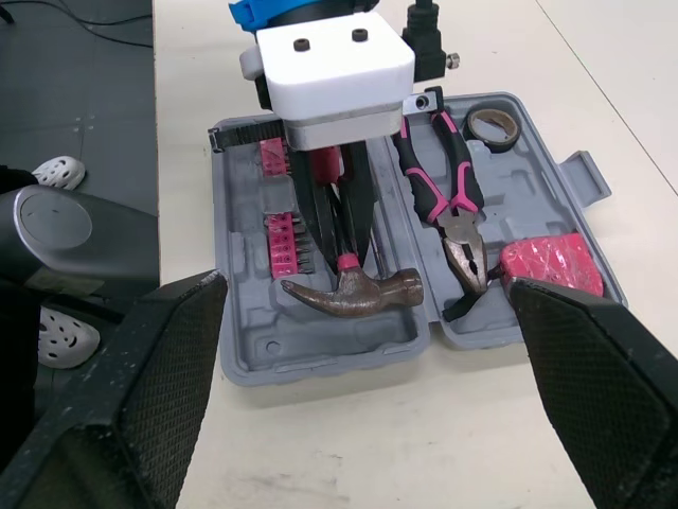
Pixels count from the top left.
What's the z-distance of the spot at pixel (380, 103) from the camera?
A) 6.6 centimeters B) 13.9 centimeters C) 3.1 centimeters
B)
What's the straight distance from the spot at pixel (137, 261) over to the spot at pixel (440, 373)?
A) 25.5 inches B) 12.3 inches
B)
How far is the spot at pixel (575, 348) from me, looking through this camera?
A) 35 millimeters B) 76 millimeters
B)
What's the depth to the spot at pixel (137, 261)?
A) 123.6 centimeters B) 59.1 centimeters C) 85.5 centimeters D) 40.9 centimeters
D)
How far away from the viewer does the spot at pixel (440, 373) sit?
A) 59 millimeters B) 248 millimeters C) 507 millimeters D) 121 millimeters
B)
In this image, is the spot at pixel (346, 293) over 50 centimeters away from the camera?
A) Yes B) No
B)
